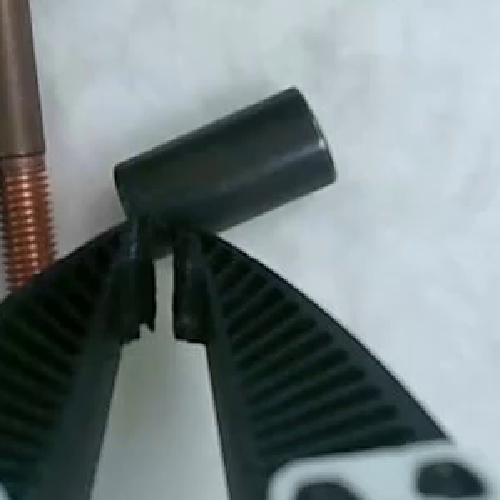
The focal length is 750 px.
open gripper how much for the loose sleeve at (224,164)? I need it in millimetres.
17
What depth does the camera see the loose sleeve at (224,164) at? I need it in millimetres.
120
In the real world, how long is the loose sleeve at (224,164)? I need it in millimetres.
34
